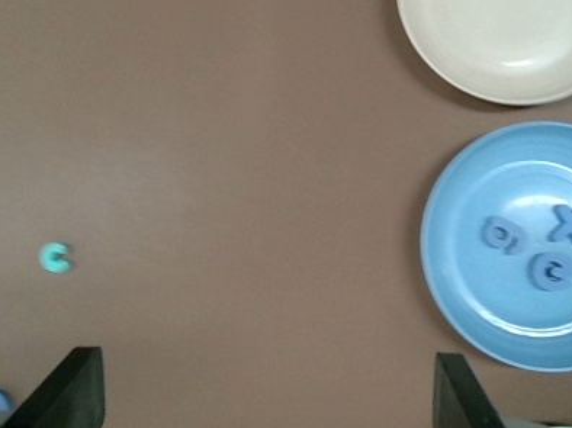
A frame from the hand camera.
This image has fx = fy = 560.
sideways move to the glossy blue plate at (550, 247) = right: 21 cm
